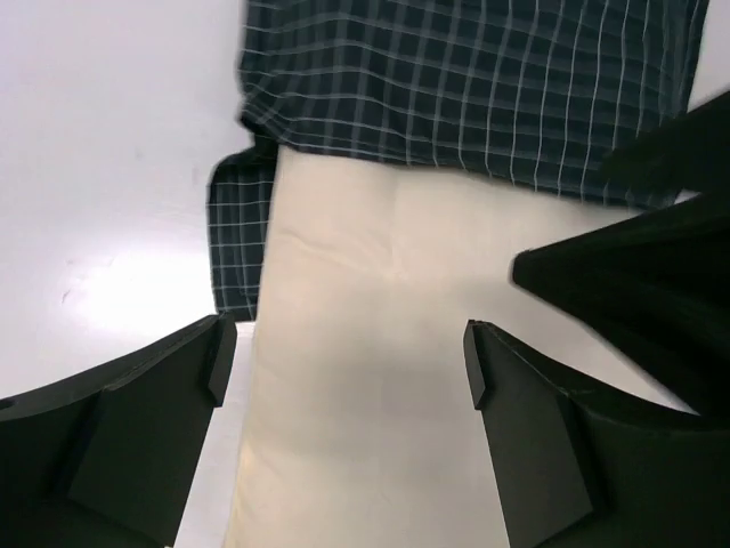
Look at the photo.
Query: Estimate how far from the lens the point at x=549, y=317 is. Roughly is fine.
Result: 29cm.
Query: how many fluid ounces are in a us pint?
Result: there are 16 us fluid ounces in a us pint.
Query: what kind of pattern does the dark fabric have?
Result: it has a grid of thin, pale lines.
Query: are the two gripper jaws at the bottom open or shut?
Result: open
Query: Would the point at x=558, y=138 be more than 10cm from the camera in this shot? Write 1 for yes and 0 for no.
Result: 1
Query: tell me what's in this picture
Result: a black gripper is over some plain cream fabric and dark checked fabric lying on a shiny white surface, with another dark object reaching in from the right.
